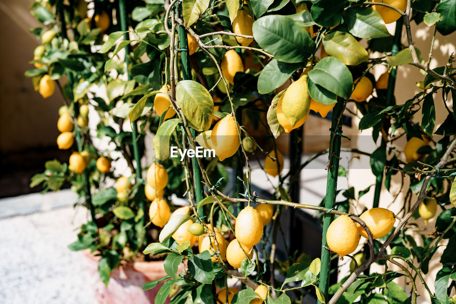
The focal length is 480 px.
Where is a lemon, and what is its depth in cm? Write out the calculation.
Location: (225, 137)
Opposite edges: (223, 159), (227, 115)
Size in the image = √((227 − 223)² + (159 − 115)²) = 44 px
True size ≈ 8.4 cm
Distance = focal length × true size / size in the image = 480 × 8.4 / 44 = 91.6 cm
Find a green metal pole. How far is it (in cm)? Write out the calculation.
Location: (330, 194)
Opposite edges: (319, 302), (338, 97)
Size in the image = √((338 − 319)² + (302 − 97)²) = 206 px
True size ≈ 37.9 cm
Distance = focal length × true size / size in the image = 480 × 37.9 / 206 = 88.3 cm
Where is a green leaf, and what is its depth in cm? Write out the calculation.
Location: (283, 38)
Opposite edges: (253, 22), (310, 53)
Size in the image = √((310 − 253)² + (53 − 22)²) = 65 px
True size ≈ 10.1 cm
Distance = focal length × true size / size in the image = 480 × 10.1 / 65 = 74.6 cm
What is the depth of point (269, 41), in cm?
74.7
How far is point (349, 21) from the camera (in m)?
0.785
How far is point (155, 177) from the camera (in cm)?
125.8
